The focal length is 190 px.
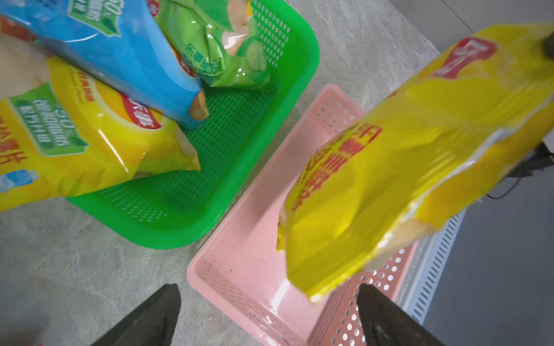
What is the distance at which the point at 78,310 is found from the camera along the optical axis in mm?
248

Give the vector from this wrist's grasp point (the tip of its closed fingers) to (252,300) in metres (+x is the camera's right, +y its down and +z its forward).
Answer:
(-0.027, 0.121, 0.199)

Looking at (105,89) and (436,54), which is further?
(436,54)

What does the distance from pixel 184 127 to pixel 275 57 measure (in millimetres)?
196

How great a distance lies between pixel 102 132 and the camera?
0.629 ft

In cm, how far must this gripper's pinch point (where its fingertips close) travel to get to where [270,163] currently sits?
18.1

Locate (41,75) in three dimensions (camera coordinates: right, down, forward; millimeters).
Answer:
(-194, -83, 163)

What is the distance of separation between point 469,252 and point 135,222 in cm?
61.5

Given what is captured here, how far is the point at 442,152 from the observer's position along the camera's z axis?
0.09 m

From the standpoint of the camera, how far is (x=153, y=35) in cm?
20.0

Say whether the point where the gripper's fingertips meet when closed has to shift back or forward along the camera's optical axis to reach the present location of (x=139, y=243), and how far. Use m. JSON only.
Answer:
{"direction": "forward", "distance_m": 0.104}

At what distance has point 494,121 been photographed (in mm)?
87

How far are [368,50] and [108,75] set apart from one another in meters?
0.51

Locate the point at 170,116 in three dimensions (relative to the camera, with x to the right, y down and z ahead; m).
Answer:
(-0.136, -0.080, 0.264)

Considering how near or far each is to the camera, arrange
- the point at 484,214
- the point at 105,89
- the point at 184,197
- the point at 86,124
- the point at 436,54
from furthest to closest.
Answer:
the point at 436,54 → the point at 484,214 → the point at 184,197 → the point at 105,89 → the point at 86,124

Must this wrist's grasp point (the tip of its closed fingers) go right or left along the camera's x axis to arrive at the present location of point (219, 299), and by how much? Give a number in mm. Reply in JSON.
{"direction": "left", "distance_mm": 58}

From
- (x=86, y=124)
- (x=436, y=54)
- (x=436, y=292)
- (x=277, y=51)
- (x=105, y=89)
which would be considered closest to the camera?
(x=86, y=124)

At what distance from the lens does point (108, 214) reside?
19.7 cm

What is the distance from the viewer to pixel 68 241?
259 mm

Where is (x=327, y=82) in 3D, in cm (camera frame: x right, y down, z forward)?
(12.0, -19.3, 41.0)

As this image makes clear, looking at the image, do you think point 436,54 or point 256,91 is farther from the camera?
point 436,54

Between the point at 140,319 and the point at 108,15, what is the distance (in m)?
0.23

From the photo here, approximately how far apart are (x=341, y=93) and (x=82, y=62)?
31.6 centimetres

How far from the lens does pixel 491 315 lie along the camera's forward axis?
15.59 inches

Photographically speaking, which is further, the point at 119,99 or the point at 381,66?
the point at 381,66

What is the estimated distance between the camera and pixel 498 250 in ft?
1.42

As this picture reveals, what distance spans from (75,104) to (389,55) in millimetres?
598
